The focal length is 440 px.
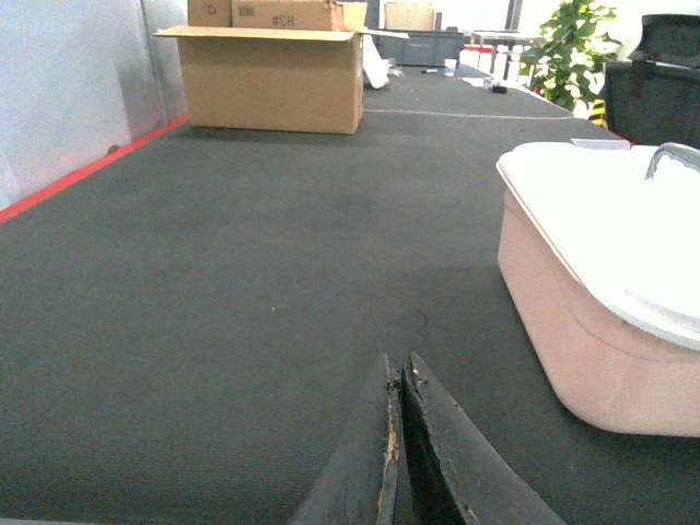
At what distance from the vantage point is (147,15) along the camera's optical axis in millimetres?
1126

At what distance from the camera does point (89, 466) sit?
1.079ft

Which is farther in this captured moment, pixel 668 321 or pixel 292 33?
pixel 292 33

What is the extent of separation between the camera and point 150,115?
116.8 centimetres

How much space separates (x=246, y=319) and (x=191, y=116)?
928 mm

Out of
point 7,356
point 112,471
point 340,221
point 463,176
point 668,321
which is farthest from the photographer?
point 463,176

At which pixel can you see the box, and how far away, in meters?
[569, 340], 0.339 meters

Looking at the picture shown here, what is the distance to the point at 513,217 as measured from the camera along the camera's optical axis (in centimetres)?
46.9

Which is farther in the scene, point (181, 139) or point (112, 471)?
point (181, 139)

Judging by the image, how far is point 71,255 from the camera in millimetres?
586

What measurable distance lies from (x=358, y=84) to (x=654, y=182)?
0.95 m

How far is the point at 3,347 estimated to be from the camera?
426 mm

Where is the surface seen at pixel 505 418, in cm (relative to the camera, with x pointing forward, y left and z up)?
(36.7, -12.1, -12.2)

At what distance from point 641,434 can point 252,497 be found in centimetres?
31.0

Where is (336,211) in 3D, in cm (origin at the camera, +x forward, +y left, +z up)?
(73.6, 4.0, 10.2)

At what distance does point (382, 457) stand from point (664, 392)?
32.1cm

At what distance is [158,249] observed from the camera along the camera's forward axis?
1.980 feet

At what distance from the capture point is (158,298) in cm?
50.4
